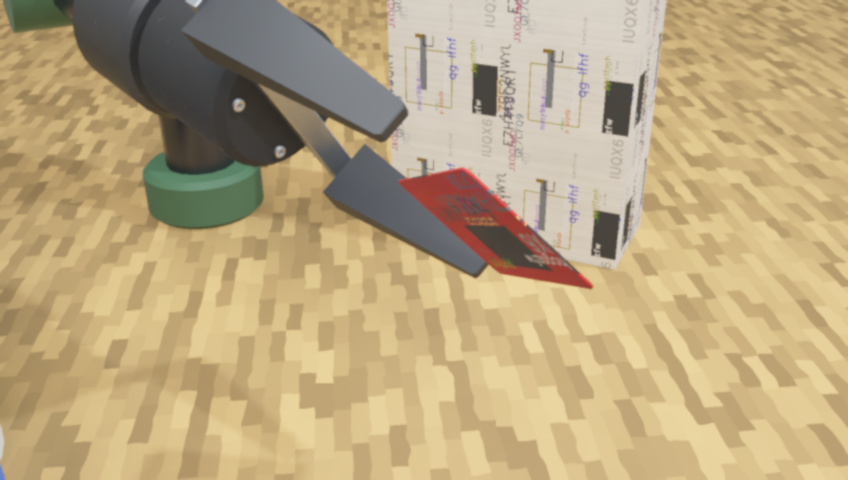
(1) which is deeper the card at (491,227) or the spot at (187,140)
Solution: The spot at (187,140)
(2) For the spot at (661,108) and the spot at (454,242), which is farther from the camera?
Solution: The spot at (661,108)
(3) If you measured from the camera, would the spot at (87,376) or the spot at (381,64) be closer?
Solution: The spot at (87,376)
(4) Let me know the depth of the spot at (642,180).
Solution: 0.589 m
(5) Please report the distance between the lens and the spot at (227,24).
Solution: 0.297 m
